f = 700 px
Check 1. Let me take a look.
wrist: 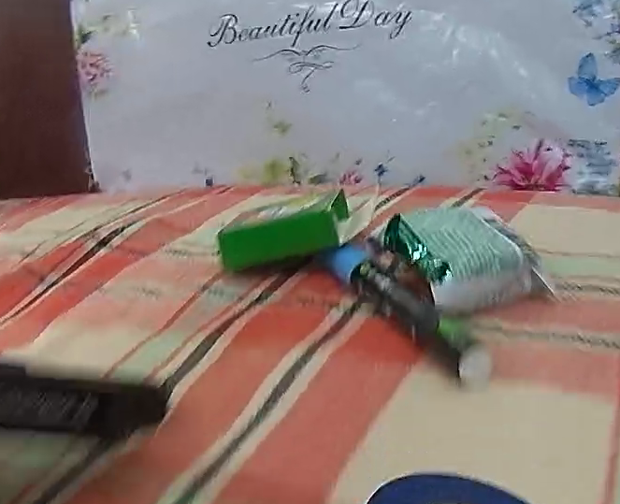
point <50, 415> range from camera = 7.4 inches
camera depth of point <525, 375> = 9.6 inches
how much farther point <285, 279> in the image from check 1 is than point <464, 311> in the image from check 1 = 2.4 inches
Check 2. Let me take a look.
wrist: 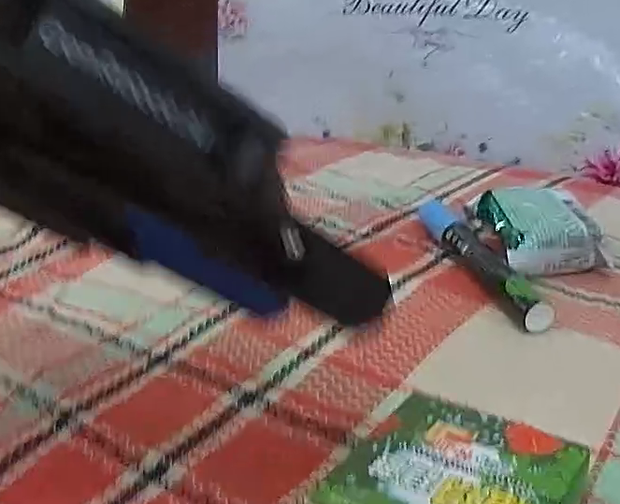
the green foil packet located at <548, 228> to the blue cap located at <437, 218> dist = 2.7 inches
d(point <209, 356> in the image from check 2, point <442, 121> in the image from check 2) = 15.4 inches
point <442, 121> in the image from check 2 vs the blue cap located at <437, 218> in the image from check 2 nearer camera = the blue cap located at <437, 218> in the image from check 2
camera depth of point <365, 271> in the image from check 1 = 12.2 inches
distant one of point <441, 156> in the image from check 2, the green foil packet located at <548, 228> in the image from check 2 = point <441, 156> in the image from check 2
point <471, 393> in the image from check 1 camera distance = 9.3 inches
